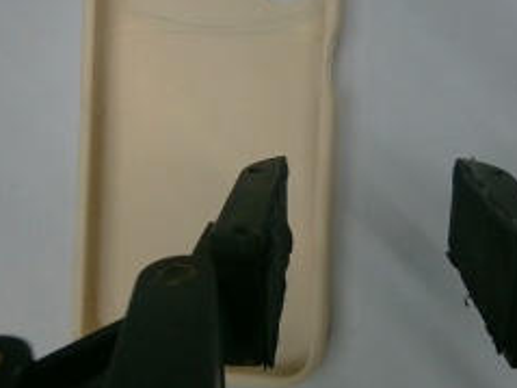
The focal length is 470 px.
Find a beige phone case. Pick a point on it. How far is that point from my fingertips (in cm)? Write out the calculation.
Where the fingertips would meet: pixel (367, 193), depth ~ 11.2 cm
Beige phone case: pixel (208, 96), depth ~ 15.5 cm
Forward = object depth - fingertip depth = 15.5 - 11.2 = 4.3 cm
Right of the fingertips ~ -4.9 cm
Down from the fingertips ~ -2.9 cm
Total distance = sqrt(forward**2 + right**2 + down**2) = sqrt(4.3**2 + (-4.9)**2 + (-2.9)**2) = 7.1 cm
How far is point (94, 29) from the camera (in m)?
0.157
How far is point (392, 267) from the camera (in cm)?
14.9
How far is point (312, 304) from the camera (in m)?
0.151
